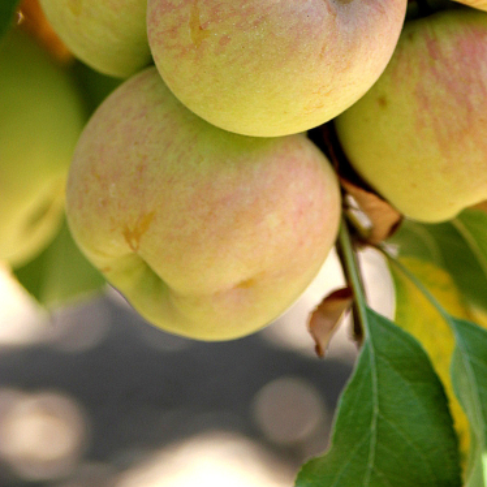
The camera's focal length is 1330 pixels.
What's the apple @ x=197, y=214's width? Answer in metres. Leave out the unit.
0.07
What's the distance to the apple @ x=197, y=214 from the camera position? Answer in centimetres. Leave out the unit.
34
